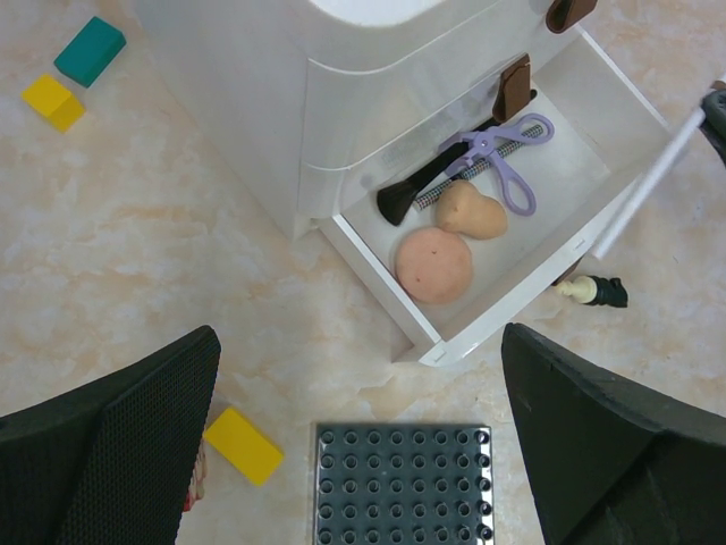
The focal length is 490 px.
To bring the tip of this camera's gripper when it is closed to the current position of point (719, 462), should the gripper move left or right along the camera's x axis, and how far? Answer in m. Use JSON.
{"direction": "right", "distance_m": 0.045}

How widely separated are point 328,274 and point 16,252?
0.220 meters

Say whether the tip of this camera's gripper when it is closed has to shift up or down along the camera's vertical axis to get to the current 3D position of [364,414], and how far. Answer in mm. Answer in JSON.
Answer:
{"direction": "down", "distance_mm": 84}

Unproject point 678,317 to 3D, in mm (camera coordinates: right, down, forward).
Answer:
(265, 38, 409)

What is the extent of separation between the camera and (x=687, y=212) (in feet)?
1.412

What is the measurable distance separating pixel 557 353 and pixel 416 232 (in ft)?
0.839

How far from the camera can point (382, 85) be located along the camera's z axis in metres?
0.166

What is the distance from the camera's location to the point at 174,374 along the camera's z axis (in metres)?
0.112

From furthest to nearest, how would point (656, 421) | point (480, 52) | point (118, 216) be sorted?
point (118, 216) > point (480, 52) > point (656, 421)

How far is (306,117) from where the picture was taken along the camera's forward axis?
18.3 centimetres

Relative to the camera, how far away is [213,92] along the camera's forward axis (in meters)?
0.276

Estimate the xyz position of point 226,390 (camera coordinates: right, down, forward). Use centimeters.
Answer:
(-9.6, 8.2, 34.3)

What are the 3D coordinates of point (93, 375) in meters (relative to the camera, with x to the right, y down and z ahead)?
(-0.184, 0.070, 0.331)

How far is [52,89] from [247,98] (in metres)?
0.208

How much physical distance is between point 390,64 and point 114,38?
12.30 inches

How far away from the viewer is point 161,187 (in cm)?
36.4

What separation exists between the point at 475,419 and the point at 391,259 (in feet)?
0.443

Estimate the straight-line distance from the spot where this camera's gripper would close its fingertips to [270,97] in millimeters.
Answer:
110

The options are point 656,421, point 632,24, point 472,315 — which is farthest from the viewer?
point 632,24

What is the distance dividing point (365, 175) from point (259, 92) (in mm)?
80

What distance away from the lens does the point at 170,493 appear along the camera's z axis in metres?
0.111

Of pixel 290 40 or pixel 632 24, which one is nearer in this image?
pixel 290 40

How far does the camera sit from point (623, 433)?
3.21 inches

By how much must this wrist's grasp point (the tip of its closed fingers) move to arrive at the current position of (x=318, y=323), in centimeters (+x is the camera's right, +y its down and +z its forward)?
(-3.2, 1.8, 21.3)

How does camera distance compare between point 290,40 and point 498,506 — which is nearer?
point 290,40

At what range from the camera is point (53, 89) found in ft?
1.122

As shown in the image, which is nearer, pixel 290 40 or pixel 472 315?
pixel 290 40
